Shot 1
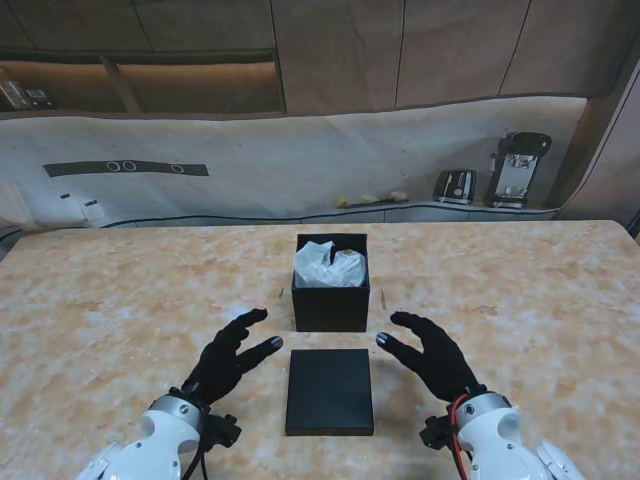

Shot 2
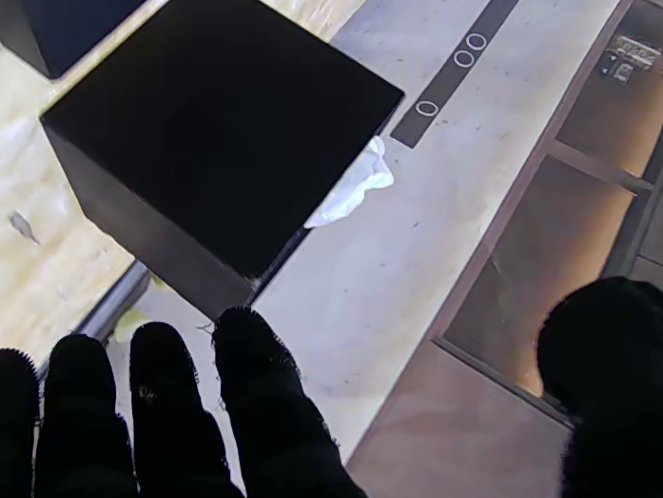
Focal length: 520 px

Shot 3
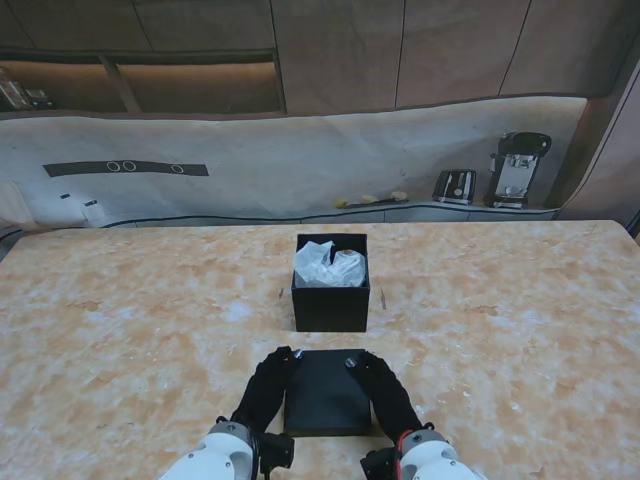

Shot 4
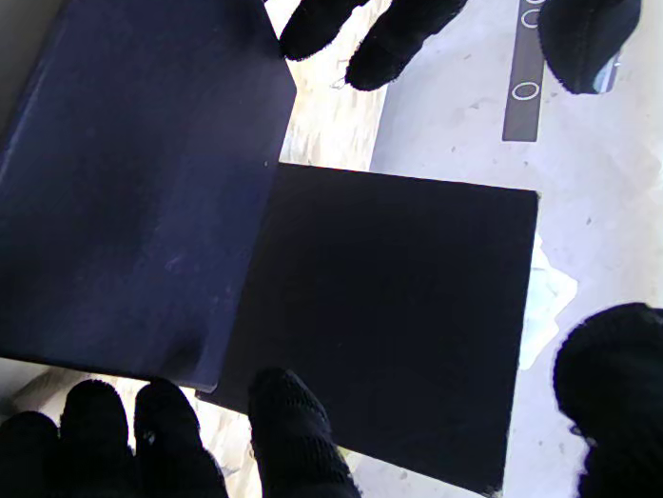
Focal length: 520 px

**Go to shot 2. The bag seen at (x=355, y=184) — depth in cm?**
29.2

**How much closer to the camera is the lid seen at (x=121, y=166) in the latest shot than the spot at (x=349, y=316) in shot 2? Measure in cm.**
48.5

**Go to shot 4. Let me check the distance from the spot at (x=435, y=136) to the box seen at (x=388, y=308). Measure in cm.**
47.4

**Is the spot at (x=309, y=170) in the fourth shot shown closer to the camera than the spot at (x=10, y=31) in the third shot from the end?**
No

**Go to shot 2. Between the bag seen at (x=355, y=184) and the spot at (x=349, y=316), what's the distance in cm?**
31.7

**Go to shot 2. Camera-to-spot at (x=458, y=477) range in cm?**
56.2

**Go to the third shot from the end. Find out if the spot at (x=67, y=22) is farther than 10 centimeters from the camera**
Yes

